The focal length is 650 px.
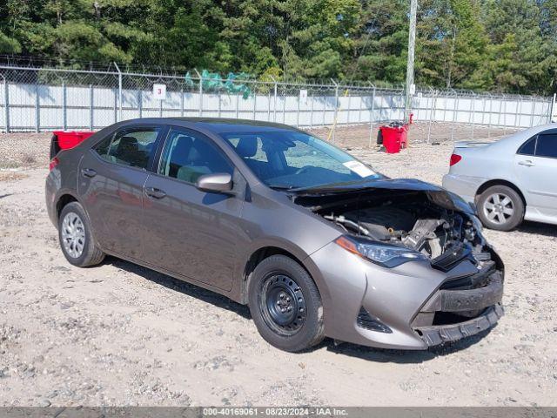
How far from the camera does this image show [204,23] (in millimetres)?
37812

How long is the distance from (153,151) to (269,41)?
4009 cm

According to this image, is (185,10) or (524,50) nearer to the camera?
(185,10)

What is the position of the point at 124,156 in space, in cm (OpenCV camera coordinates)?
(-144, -50, 610)

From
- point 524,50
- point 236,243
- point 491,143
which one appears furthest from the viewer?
point 524,50

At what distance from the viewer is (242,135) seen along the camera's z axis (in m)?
5.50

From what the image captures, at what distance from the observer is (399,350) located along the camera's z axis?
4898 millimetres

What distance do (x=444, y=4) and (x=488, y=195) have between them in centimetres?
6151

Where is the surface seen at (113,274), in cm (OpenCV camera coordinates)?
(-165, 66, 648)

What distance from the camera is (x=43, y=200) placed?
1038 cm

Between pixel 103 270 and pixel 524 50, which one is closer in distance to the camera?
pixel 103 270

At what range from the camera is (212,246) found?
5.09 metres

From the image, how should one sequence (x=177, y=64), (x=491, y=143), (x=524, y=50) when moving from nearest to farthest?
(x=491, y=143) < (x=177, y=64) < (x=524, y=50)

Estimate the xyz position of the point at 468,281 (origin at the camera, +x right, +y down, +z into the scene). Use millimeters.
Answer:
(1368, 523, 4668)

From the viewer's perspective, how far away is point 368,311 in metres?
4.31

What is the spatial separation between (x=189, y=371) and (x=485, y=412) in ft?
6.30

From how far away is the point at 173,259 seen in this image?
5.45 meters

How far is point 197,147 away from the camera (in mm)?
5484

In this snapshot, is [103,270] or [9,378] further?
[103,270]

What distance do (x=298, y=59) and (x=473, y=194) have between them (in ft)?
121

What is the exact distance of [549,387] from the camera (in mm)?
4371

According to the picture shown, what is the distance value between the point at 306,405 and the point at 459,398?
998mm

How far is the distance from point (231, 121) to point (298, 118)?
27732mm
